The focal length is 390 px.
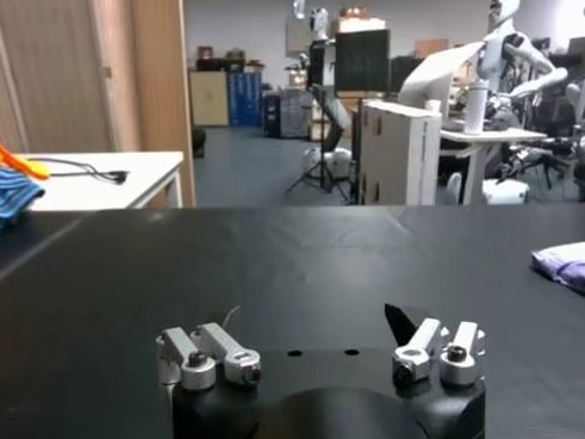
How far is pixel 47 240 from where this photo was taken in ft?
1.923

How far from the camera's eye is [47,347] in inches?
13.93

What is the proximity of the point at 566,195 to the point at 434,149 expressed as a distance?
2686mm

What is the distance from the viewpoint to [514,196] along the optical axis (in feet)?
9.303

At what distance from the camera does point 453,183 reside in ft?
10.147

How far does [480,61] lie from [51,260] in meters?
3.060

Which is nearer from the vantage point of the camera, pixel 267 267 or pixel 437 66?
pixel 267 267

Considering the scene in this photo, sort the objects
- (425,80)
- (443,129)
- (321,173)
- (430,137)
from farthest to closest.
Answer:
(321,173)
(425,80)
(443,129)
(430,137)

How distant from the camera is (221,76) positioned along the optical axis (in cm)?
707.6

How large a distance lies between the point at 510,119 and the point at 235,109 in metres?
5.522

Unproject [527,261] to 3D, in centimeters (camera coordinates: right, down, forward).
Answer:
(30.4, 5.5, 49.7)

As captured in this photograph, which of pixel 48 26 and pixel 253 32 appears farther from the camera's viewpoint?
pixel 253 32

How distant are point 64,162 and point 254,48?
643.2 centimetres

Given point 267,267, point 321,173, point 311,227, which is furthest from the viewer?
point 321,173

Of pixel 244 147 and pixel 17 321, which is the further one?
pixel 244 147

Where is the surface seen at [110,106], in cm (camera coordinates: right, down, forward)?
(-85.4, -52.7, 184.7)

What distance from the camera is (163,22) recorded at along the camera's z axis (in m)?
1.992

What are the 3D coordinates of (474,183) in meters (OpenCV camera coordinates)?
(0.766, -0.152, 1.622)

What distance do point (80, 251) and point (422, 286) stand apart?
45.7cm

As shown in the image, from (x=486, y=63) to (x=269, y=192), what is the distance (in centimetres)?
207.0

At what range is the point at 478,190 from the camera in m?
1.643

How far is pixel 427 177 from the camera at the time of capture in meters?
1.416

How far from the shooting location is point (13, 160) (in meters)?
0.711
